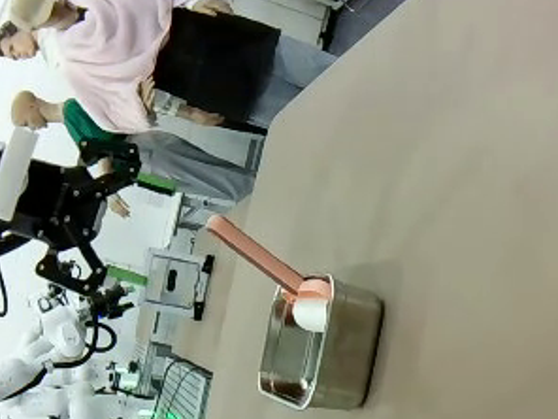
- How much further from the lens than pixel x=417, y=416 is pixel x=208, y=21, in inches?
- approximately 67.1 inches
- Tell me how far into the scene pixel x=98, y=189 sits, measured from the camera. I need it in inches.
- approximately 25.2 inches
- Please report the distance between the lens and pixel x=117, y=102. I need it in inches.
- approximately 89.1 inches
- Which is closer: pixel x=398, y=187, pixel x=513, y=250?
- pixel x=513, y=250
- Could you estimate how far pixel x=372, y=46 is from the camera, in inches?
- approximately 34.0 inches
